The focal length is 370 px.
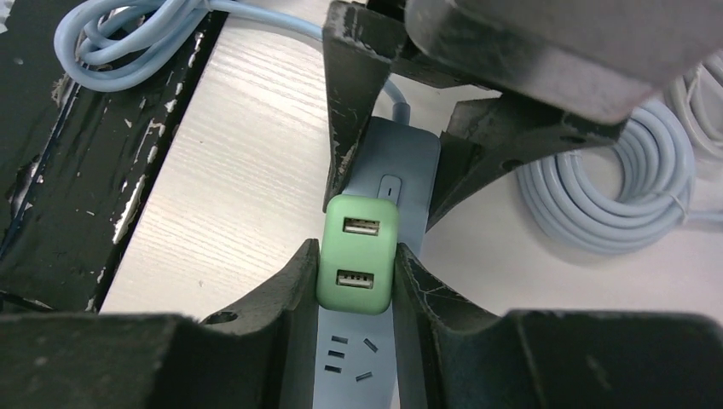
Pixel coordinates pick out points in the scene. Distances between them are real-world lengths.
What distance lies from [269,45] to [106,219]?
0.155 metres

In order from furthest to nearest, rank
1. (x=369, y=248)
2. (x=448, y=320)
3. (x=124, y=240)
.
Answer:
1. (x=124, y=240)
2. (x=369, y=248)
3. (x=448, y=320)

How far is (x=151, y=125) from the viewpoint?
237mm

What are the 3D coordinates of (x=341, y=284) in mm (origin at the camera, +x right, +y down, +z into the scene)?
(-6, 26, 123)

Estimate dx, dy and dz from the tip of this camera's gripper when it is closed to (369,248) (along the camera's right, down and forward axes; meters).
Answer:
(0.005, -0.002, -0.026)

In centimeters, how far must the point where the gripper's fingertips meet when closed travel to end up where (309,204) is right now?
10.2

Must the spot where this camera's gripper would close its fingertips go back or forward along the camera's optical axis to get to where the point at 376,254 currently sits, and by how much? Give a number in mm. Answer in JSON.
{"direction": "back", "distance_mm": 26}

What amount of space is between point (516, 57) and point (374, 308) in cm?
8.9

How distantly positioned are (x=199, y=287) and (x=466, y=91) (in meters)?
0.222

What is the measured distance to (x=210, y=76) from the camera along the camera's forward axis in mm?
242

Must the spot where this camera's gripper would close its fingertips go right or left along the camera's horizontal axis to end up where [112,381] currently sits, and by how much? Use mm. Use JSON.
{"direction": "left", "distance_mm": 20}

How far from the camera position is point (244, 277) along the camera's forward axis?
240 millimetres

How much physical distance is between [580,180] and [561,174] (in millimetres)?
11

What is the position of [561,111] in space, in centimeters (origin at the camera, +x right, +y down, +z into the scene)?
(6.1, -2.9, 11.1)

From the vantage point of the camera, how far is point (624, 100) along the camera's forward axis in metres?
0.056

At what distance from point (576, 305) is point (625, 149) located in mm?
112

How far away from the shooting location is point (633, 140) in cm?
23.7

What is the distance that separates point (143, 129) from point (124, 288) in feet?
0.337

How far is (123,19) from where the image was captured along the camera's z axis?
0.221 meters

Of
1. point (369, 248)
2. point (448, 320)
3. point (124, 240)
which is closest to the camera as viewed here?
point (448, 320)

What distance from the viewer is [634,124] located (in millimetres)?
229

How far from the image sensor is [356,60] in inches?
4.03

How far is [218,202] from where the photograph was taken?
9.46 inches

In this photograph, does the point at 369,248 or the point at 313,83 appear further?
the point at 313,83

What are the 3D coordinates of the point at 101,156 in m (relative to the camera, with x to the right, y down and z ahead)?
(-0.166, -0.032, 0.234)

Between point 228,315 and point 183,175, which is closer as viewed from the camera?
point 228,315

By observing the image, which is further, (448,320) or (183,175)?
(183,175)
